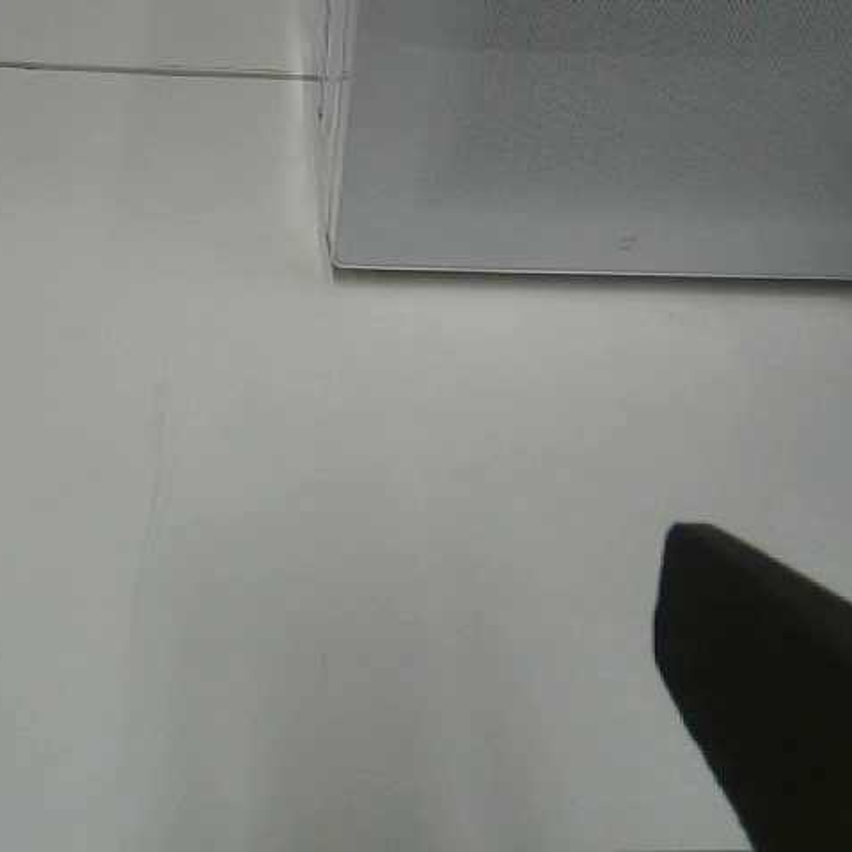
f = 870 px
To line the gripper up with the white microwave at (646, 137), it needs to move 0.180 m to the right.
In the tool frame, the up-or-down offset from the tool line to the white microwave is 0.031 m up.
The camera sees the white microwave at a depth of 0.459 m.
